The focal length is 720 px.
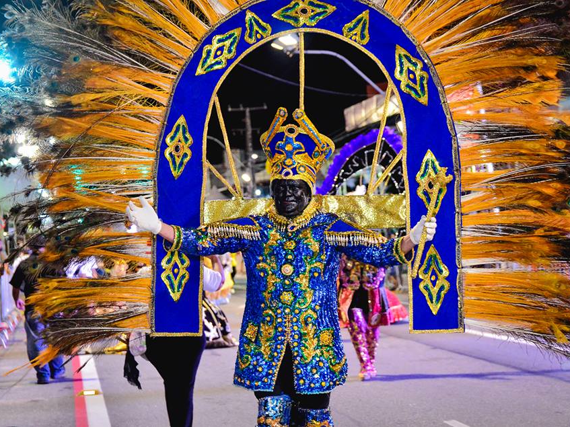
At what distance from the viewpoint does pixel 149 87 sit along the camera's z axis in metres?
5.24

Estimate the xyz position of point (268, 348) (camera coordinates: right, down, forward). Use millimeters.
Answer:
(-93, 783, 4176)

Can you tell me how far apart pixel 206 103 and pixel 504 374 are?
5672 mm

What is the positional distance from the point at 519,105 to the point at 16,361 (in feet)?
29.7

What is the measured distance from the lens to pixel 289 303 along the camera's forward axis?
4.22 metres

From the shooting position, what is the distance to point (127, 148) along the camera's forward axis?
4751mm

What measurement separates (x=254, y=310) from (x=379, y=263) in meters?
0.81

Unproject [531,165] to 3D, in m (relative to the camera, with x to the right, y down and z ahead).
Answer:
(1.53, -0.30, 4.47)

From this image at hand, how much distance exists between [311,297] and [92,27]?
2.18m

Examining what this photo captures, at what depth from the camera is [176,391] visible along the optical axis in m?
5.22

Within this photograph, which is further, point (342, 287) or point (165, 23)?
point (342, 287)

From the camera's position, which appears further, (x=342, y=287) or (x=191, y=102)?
(x=342, y=287)

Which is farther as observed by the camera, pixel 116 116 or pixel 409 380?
pixel 409 380

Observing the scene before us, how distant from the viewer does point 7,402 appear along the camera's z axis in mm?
8168

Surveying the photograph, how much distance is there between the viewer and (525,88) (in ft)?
14.4

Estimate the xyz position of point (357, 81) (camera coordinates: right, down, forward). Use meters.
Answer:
(2.83, -5.21, 28.37)

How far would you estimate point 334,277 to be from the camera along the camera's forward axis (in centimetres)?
441

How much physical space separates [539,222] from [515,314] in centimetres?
58

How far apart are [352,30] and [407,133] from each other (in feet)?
2.43

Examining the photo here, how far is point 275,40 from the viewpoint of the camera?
5426 mm

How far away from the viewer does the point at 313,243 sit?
4.31 m
